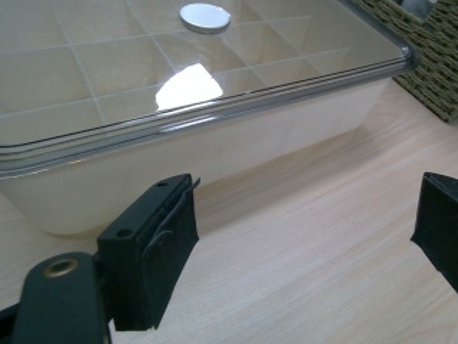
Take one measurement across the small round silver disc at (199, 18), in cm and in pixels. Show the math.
True span ≈ 3.4 cm
Edge pixels: (181, 18), (229, 18)
Span in the image = 229 - 181 = 48 px
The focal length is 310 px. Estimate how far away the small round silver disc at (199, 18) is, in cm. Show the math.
Distance from the camera = focal length × true span / span in the image = 310 × 3.4 / 48 = 22.0 cm
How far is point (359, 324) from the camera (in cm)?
19.1
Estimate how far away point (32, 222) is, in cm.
17.4
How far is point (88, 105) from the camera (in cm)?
19.3
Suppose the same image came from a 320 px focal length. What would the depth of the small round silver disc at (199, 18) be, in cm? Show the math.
Distance from the camera = focal length × true span / span in the image = 320 × 3.4 / 48 = 22.7 cm
